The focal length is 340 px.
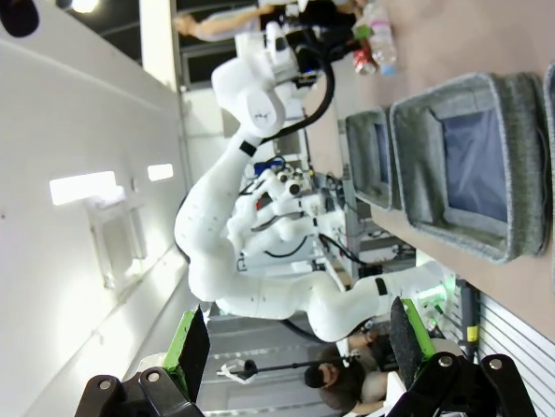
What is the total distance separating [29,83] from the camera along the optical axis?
1.81 m

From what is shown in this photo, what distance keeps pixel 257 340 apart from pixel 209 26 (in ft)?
12.65

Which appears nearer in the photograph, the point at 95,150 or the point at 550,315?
the point at 550,315

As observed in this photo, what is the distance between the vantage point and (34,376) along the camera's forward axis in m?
1.51

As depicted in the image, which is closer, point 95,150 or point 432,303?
point 432,303

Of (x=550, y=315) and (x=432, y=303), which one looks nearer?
(x=550, y=315)

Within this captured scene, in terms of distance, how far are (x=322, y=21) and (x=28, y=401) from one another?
3.86 metres

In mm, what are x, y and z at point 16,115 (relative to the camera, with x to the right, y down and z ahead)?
(-1678, -620, 1691)

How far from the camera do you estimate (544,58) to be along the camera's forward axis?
0.28 m

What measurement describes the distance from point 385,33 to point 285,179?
134.1 cm

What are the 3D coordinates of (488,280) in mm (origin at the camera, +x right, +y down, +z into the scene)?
(333, 111, 462)

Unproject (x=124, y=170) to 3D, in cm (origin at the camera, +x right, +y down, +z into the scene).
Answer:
(-164.5, -42.0, 344.1)

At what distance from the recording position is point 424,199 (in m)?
0.57

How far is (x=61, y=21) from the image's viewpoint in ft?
6.99

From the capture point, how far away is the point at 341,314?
82.9cm

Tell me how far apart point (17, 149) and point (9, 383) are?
4.666ft

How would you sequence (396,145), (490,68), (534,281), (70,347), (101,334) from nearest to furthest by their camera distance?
(534,281)
(490,68)
(396,145)
(70,347)
(101,334)

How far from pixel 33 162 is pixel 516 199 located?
2495 millimetres

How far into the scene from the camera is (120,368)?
2.57m

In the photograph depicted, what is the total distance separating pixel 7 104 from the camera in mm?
1590

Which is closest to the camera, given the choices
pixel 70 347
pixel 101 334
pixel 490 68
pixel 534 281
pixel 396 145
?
pixel 534 281

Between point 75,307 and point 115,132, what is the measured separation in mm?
1917

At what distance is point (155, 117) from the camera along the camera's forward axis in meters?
4.70
